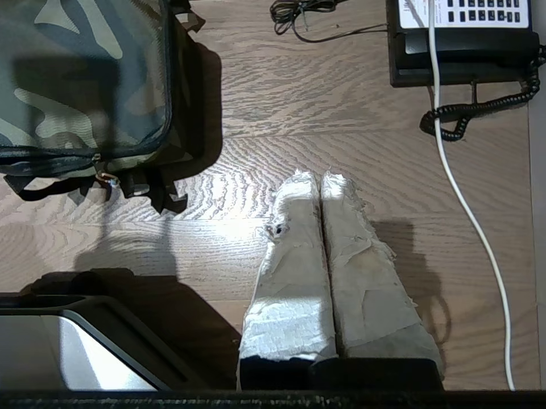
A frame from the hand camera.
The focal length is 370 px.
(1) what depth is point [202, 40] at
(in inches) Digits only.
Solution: 23.9
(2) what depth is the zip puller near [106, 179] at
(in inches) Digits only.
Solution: 19.1
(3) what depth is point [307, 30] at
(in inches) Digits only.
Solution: 23.4
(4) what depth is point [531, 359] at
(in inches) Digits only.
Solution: 22.9
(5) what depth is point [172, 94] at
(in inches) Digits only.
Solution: 17.3
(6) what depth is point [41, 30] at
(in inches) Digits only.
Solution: 17.0
